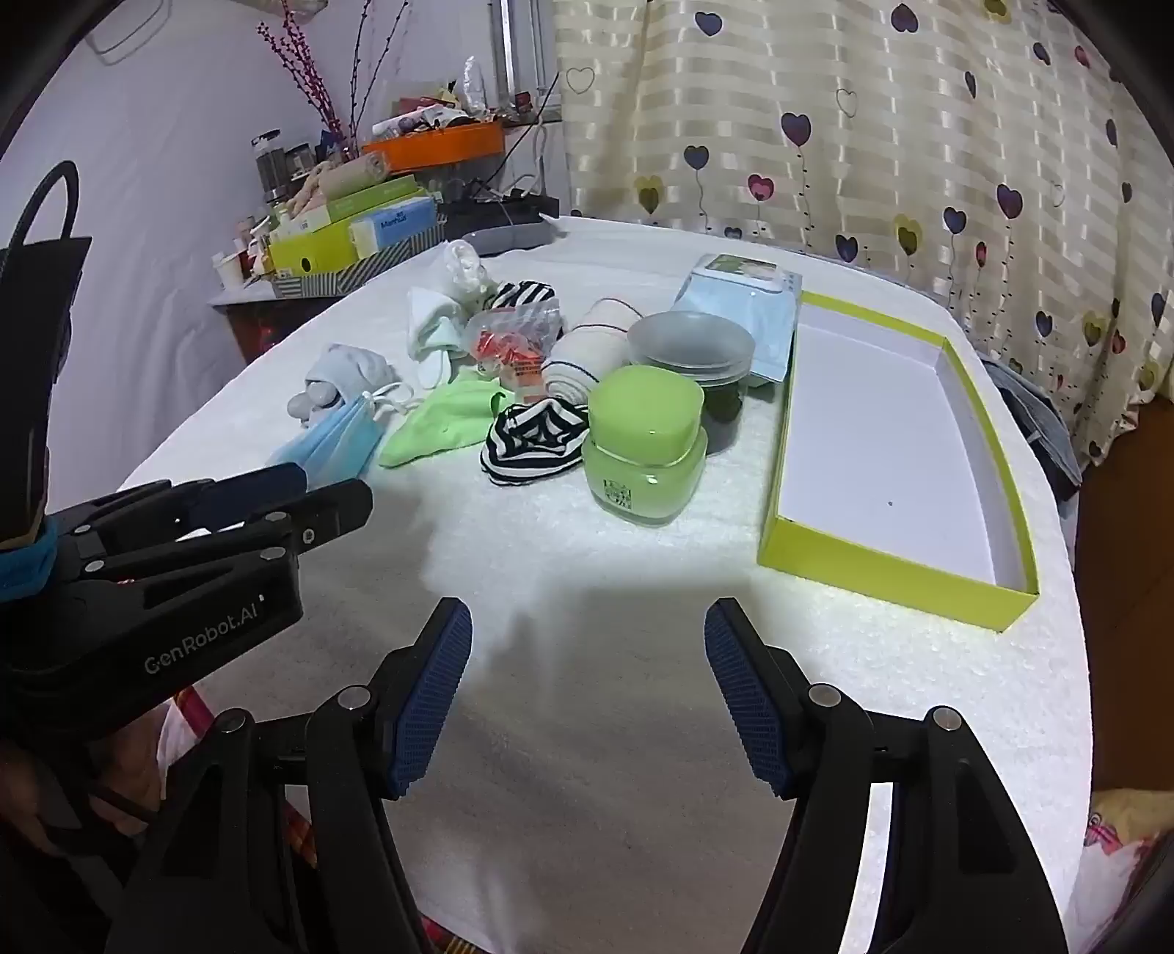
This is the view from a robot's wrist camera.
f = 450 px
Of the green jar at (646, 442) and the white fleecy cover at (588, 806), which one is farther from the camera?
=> The green jar.
